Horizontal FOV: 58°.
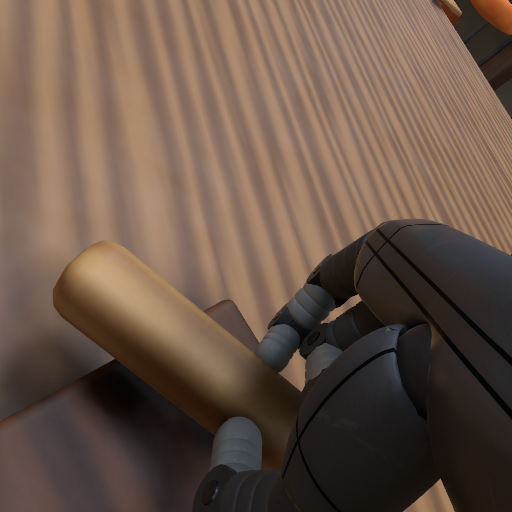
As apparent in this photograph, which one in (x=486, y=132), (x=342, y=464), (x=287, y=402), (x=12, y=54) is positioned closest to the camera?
(x=342, y=464)

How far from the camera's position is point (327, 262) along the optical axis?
0.478 ft

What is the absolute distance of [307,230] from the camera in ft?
0.954

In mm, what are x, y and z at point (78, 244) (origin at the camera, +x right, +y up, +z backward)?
(-71, 5, -185)

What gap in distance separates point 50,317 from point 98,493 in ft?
0.207

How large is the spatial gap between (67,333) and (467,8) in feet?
20.292

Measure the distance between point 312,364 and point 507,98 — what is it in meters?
5.557

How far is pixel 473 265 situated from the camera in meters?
0.079

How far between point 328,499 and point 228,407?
5.7 centimetres

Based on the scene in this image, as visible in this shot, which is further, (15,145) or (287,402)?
(15,145)

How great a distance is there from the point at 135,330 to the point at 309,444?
0.064 metres

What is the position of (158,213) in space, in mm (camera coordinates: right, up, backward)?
(-46, 20, -219)

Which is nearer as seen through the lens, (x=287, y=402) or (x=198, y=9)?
(x=287, y=402)

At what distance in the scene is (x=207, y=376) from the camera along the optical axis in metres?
0.130

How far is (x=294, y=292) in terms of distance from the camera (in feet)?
0.833

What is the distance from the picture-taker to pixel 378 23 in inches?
25.43

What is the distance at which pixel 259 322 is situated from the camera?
0.226 m

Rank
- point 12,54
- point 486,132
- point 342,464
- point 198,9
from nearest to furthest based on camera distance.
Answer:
point 342,464, point 12,54, point 198,9, point 486,132

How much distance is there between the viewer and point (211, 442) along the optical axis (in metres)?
0.159

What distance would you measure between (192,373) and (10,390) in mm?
62

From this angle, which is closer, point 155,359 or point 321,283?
point 155,359

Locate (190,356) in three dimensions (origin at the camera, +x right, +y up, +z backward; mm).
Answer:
(-18, -28, -130)

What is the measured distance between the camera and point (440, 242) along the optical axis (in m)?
0.092
